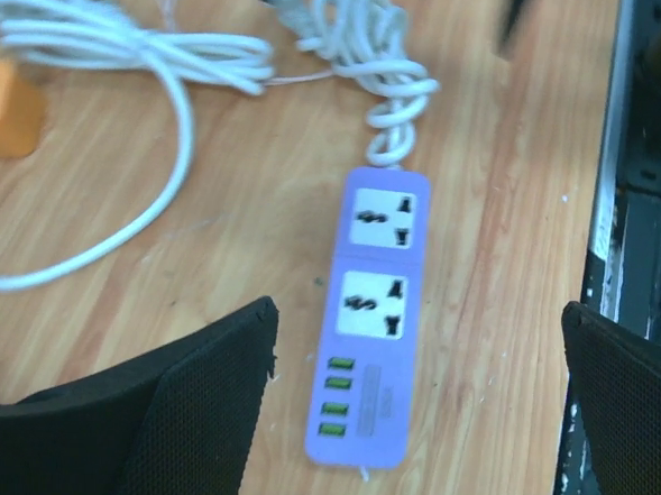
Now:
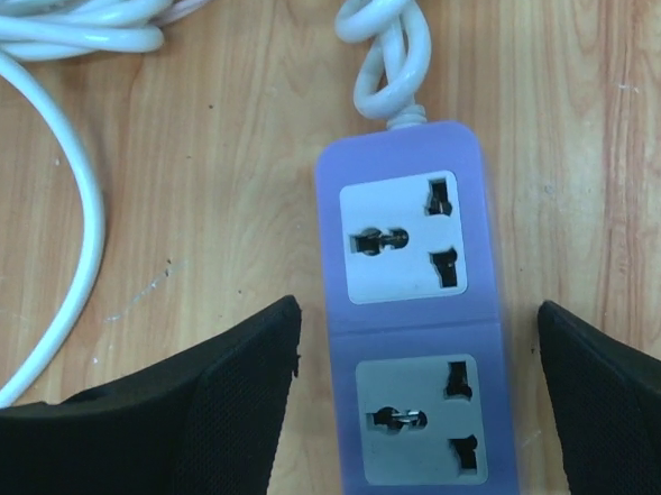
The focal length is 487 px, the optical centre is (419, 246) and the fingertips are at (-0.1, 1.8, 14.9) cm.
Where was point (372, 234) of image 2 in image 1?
[368, 213]
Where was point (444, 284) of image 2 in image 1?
[399, 243]
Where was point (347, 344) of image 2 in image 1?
[343, 261]
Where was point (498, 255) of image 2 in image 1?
[426, 241]
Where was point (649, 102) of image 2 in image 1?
[506, 198]
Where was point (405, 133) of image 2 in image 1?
[397, 172]
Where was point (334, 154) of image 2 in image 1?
[357, 172]
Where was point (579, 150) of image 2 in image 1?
[471, 210]
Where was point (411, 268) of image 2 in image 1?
[384, 233]
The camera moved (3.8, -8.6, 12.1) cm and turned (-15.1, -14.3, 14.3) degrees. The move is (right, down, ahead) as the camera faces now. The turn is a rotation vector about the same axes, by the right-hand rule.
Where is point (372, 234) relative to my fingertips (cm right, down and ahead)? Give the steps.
In image 1: (368, 213)
Lens distortion: small
With the camera's turn undone = (368, 213) rotated by (15.1, 14.3, -14.3) degrees = (466, 78)
Disparity in y = 78 - 234 = -156 px
Pixels from centre = 78 - 246 = -168 px
Depth = (focal length × move down - pixels from centre × move ahead) / disparity = (487 × (-8.6) - (-168) × 12.1) / (-156) = (-4188.2 - (-2032.8)) / (-156) = -2155.4 / (-156) = 13.8 cm
Right of the camera = (x - centre x) × depth / focal length = (372 - 419) × 13.8 / 487 = -1.3 cm
Down from the camera = (y - centre y) × depth / focal length = (234 - 246) × 13.8 / 487 = -0.3 cm
From the fingertips = (right, down, depth) - fingertips = (-1.3, -0.3, 13.8) - (-0.1, 1.8, 14.9) = (-1.2, -2.1, -1.1) cm
Would the fingertips close on that exact spot? no
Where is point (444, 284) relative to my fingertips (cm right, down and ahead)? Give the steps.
In image 1: (399, 243)
Lens distortion: small
With the camera's turn undone = (399, 243) rotated by (15.1, 14.3, -14.3) degrees = (506, 100)
Disparity in y = 100 - 284 = -184 px
Pixels from centre = 100 - 246 = -146 px
Depth = (focal length × move down - pixels from centre × move ahead) / disparity = (487 × (-8.6) - (-146) × 12.1) / (-184) = (-4188.2 - (-1766.6)) / (-184) = -2421.6 / (-184) = 13.2 cm
Right of the camera = (x - centre x) × depth / focal length = (444 - 419) × 13.2 / 487 = 0.7 cm
Down from the camera = (y - centre y) × depth / focal length = (284 - 246) × 13.2 / 487 = 1.0 cm
From the fingertips = (right, down, depth) - fingertips = (0.7, 1.0, 13.2) - (-0.1, 1.8, 14.9) = (0.8, -0.8, -1.7) cm
Would the fingertips close on that exact spot? no
